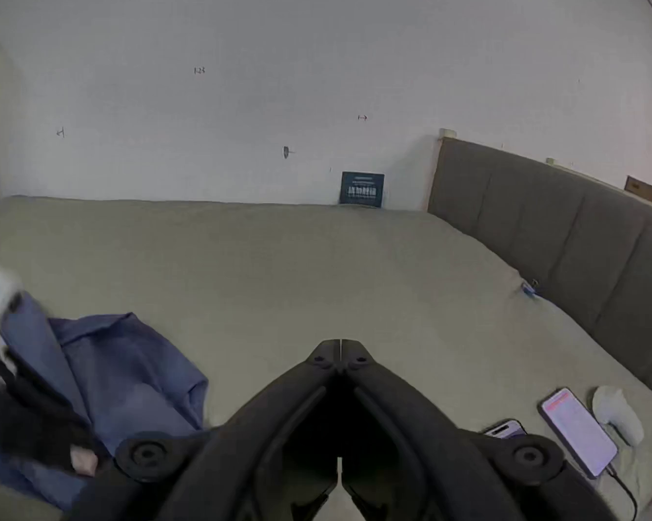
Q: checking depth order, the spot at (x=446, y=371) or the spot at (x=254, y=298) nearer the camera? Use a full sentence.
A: For the spot at (x=446, y=371) versus the spot at (x=254, y=298), closer to the camera is the spot at (x=446, y=371).
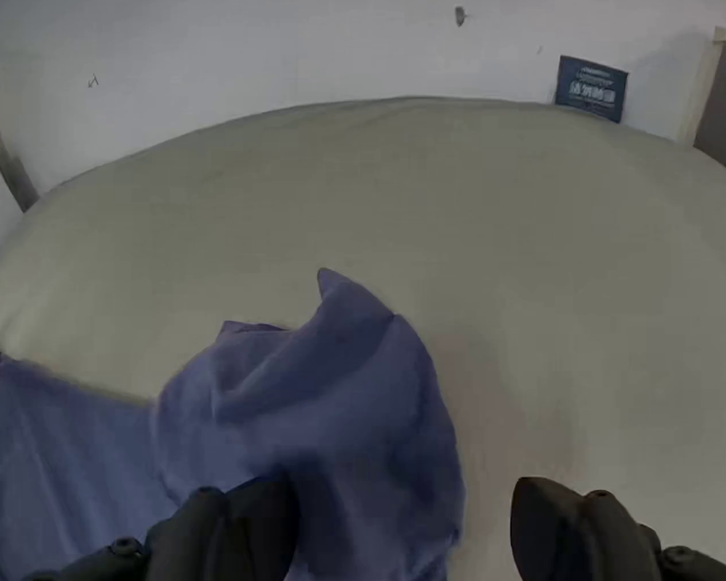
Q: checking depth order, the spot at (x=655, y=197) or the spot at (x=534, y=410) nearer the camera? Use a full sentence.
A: For the spot at (x=655, y=197) versus the spot at (x=534, y=410), closer to the camera is the spot at (x=534, y=410).
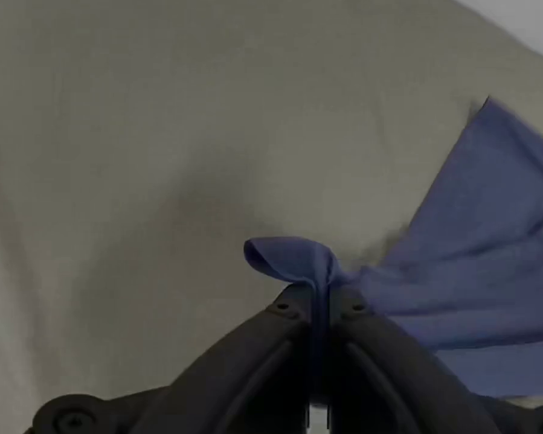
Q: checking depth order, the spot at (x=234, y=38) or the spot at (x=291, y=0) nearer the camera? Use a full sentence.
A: For the spot at (x=234, y=38) versus the spot at (x=291, y=0), closer to the camera is the spot at (x=234, y=38).
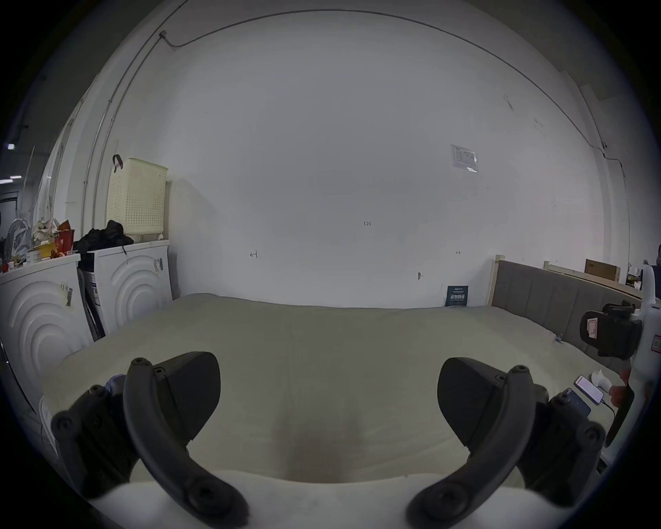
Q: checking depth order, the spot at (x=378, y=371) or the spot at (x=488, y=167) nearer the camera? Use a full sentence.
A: For the spot at (x=378, y=371) versus the spot at (x=488, y=167), closer to the camera is the spot at (x=378, y=371).
